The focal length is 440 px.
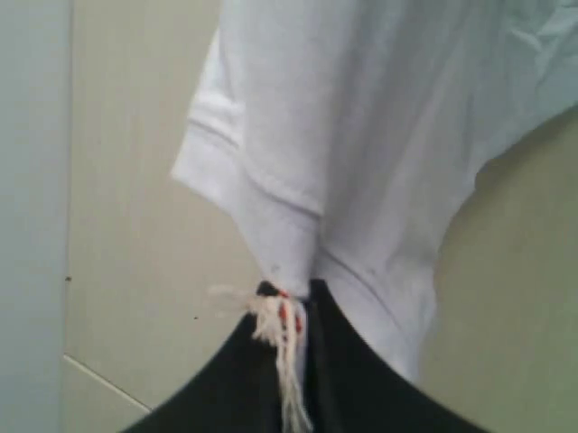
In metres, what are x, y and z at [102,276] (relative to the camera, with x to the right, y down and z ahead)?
(-0.227, 0.098, 0.550)

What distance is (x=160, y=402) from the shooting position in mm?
551

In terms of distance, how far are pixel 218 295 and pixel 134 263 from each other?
11.8 centimetres

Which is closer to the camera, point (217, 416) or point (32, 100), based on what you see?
point (217, 416)

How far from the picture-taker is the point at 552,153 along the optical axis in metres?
0.305

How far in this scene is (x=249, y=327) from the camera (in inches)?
3.59

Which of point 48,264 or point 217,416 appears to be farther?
point 48,264

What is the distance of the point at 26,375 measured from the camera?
571 millimetres

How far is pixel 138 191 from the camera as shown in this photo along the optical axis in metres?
0.493

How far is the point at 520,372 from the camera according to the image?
0.348 m

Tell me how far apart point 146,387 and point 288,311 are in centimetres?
53.4

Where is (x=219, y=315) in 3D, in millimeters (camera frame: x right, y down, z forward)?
(-72, 127, 478)

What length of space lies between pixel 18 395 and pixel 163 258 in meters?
0.283

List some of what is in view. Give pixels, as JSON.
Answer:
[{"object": "white T-shirt", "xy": [361, 135]}]

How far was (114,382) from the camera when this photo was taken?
58.3 centimetres

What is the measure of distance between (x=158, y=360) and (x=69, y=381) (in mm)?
185

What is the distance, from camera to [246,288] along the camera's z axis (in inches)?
17.92

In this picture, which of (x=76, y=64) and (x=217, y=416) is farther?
(x=76, y=64)
